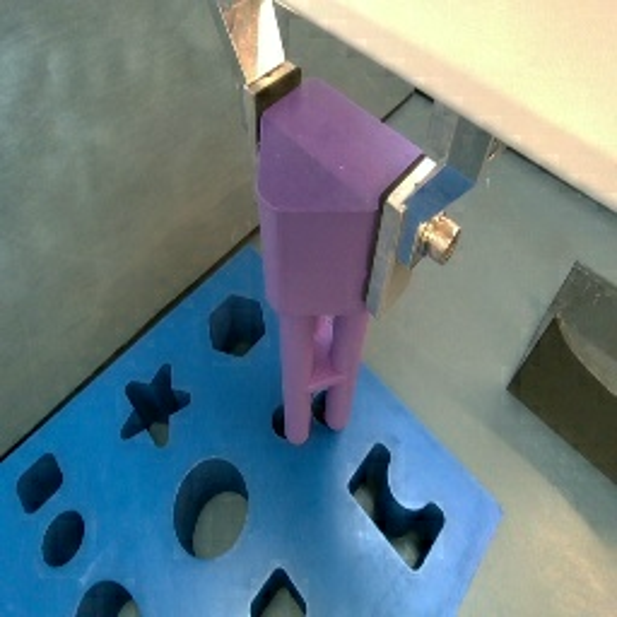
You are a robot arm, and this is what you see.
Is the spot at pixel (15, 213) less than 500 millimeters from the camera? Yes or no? yes
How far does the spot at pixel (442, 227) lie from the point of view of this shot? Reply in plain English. Maybe 109 millimeters.
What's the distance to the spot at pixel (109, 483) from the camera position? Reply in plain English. Estimated at 219 millimeters.
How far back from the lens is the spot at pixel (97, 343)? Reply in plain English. About 301 millimeters from the camera.
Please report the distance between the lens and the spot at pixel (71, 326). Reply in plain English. Depth: 293 millimeters.
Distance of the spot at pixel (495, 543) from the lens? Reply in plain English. Depth: 248 millimeters.
